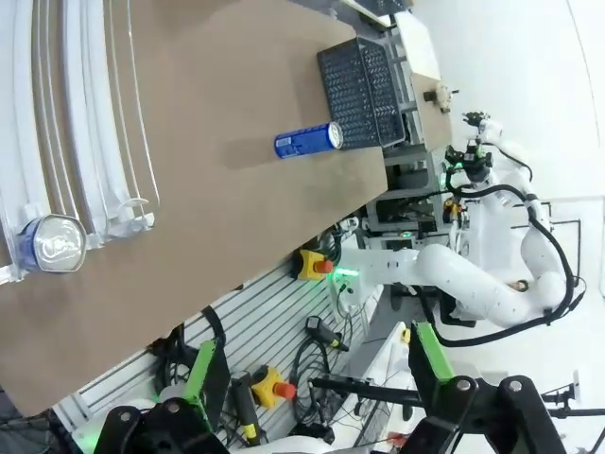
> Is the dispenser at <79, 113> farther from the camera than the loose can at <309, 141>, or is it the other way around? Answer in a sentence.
Comparing how far the dispenser at <79, 113> and the loose can at <309, 141> are from the camera, the farther is the loose can.
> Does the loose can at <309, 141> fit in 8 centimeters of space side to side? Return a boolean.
True
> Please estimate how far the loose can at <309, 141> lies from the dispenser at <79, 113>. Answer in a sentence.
The distance separating the loose can at <309, 141> and the dispenser at <79, 113> is roughly 414 millimeters.
